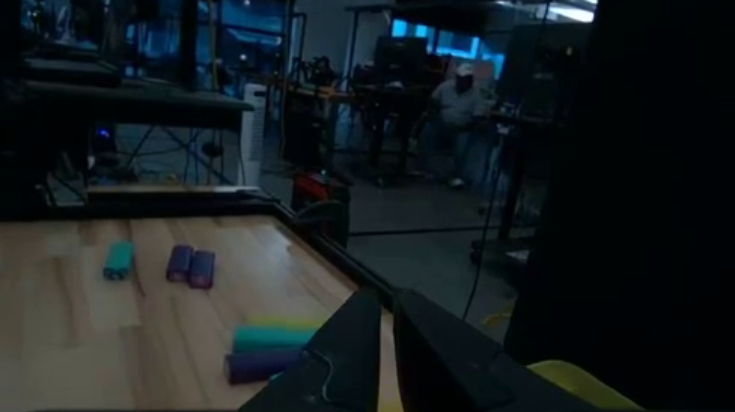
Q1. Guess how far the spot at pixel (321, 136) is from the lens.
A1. About 4.79 metres.

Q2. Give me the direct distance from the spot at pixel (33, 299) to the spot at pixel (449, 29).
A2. About 4.97 metres.

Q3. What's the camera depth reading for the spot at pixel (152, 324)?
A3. About 0.44 metres.

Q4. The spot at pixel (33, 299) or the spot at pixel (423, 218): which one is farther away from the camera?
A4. The spot at pixel (423, 218).

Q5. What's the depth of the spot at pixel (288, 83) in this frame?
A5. About 4.69 metres.

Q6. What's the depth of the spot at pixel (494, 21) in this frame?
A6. About 4.89 metres.

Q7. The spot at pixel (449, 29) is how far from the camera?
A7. About 4.93 metres.

